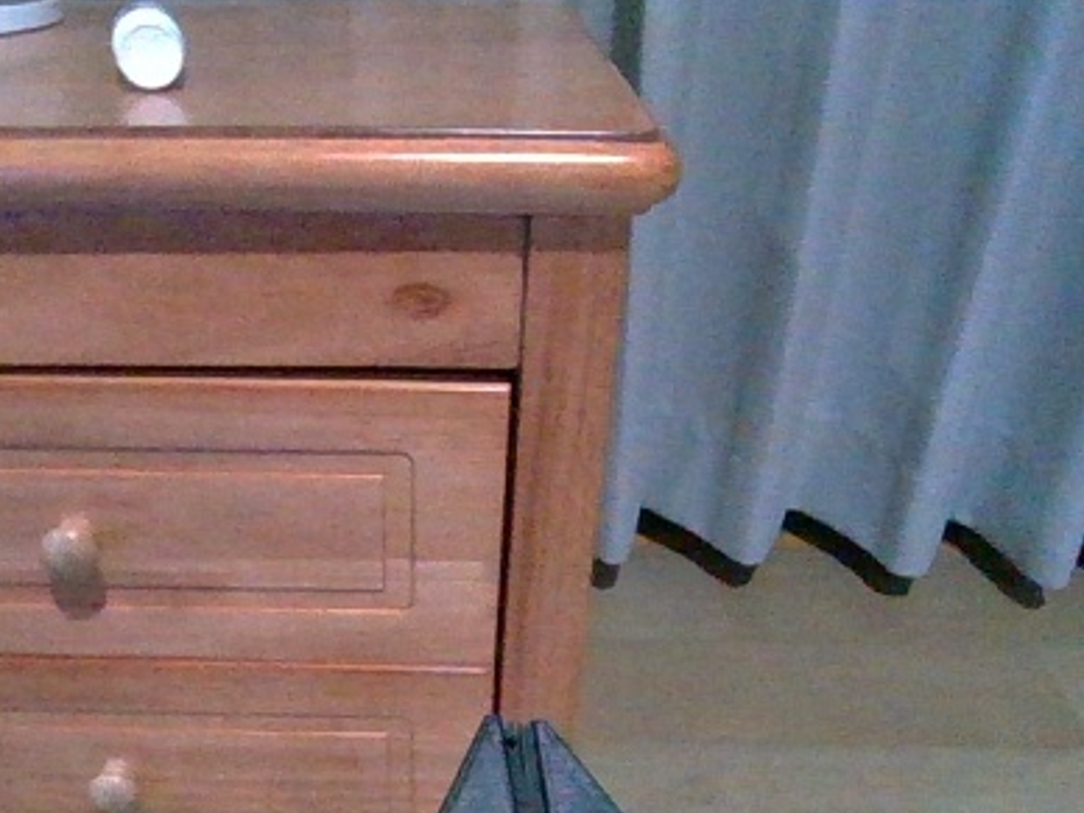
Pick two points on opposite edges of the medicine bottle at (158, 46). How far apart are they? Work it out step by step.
Actual size ~ 3.1 cm
Opposite edges: (110, 46), (185, 46)
Size in pixels = 185 - 110 = 75 px
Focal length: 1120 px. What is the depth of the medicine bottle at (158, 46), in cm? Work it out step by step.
Distance = focal length * actual size / size in pixels = 1120 * 3.1 / 75 = 46.3 cm
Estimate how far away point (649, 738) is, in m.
0.87
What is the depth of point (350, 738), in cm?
56.0
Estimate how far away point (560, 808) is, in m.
0.09
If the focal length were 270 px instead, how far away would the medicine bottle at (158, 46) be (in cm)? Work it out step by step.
Distance = focal length * actual size / size in pixels = 270 * 3.1 / 75 = 11.2 cm
